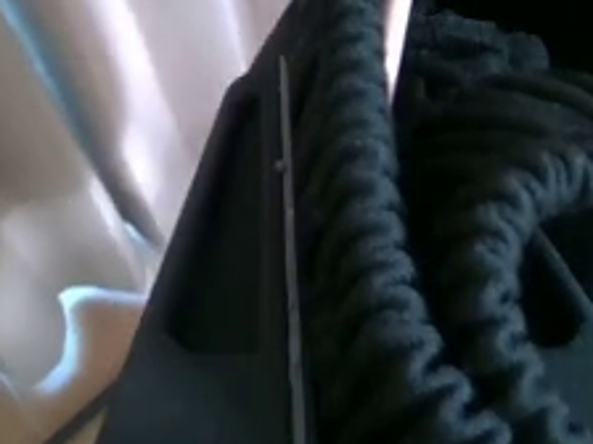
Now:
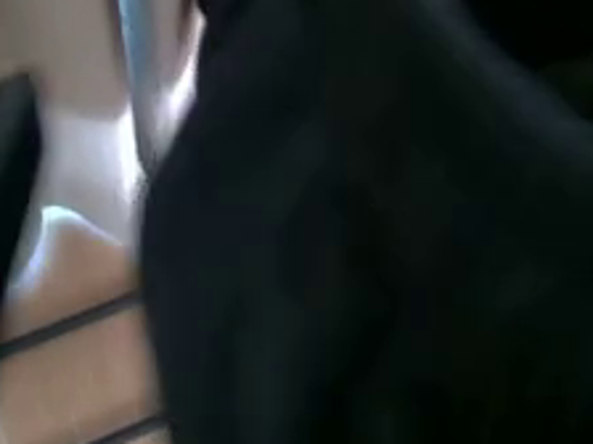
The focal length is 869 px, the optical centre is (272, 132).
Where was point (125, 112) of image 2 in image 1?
[86, 165]
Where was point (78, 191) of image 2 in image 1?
[82, 264]
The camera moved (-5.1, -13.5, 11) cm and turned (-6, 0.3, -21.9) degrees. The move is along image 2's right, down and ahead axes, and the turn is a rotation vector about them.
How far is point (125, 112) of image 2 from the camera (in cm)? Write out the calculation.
In image 1: (86, 165)
Lens distortion: small
Corrected for the turn = (86, 165) rotated by (6, -0.3, 21.9) degrees = (99, 3)
Shift in y = 3 − 112 = -109 px
Pixels from centre = 3 − 132 = -129 px
Depth = (focal length × move down − pixels from centre × move ahead) ÷ shift = (869 × (-13.5) − (-129) × 11) ÷ (-109) = (-11731.5 − (-1419)) ÷ (-109) = -10312.5 ÷ (-109) = 94.6 cm
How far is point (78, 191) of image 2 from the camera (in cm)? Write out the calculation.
In image 1: (82, 264)
Lens distortion: small
Corrected for the turn = (82, 264) rotated by (6, -0.3, 21.9) degrees = (60, 94)
Shift in y = 94 − 191 = -97 px
Pixels from centre = 94 − 132 = -38 px
Depth = (focal length × move down − pixels from centre × move ahead) ÷ shift = (869 × (-13.5) − (-38) × 11) ÷ (-97) = (-11731.5 − (-418)) ÷ (-97) = -11313.5 ÷ (-97) = 116.6 cm
